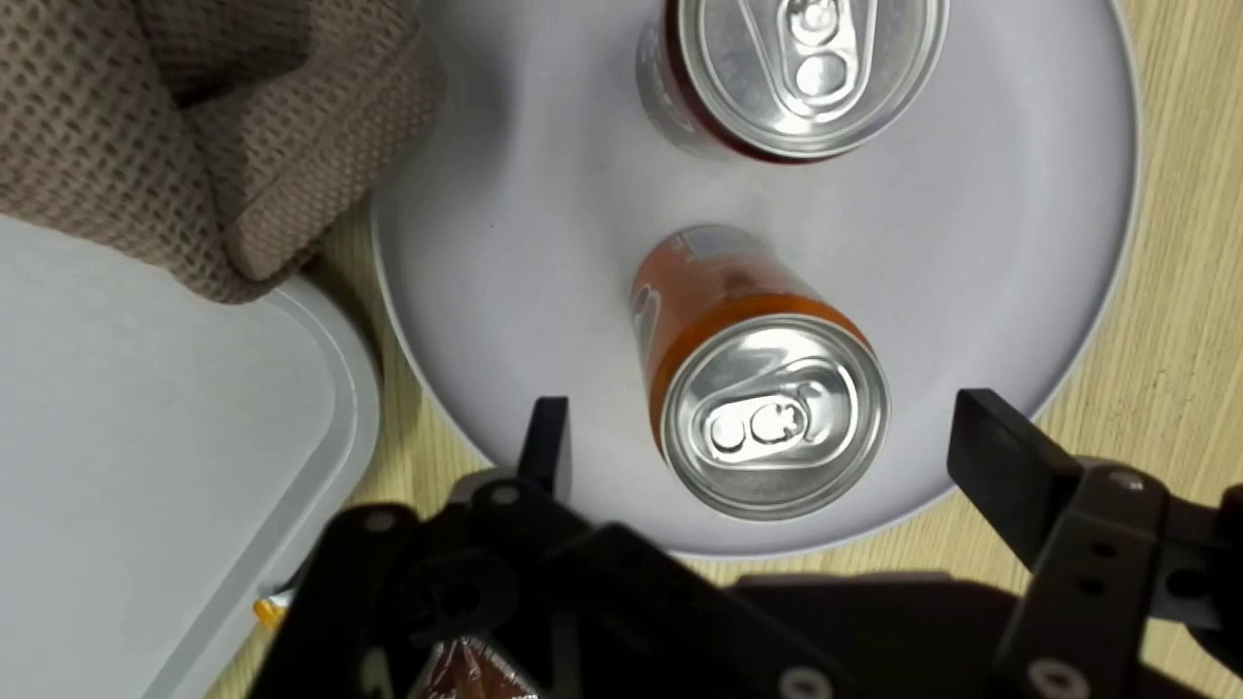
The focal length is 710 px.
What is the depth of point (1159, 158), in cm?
26.0
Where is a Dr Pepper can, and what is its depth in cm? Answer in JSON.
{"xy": [811, 78], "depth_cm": 14.2}
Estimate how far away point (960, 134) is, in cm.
25.0
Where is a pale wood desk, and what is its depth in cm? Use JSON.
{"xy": [1190, 244], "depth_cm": 27.1}
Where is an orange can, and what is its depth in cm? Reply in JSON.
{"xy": [753, 373], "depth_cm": 16.3}
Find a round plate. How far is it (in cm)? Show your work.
Pixel: (544, 353)
Endpoints: (381, 279), (1115, 279)
Size in pixels = 1115 − 381 = 734 px
Physical size ≈ 26.4 cm
Depth = focal length × physical size / size in pixels = 710 × 26.4 / 734 = 25.5 cm
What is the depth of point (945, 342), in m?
0.27
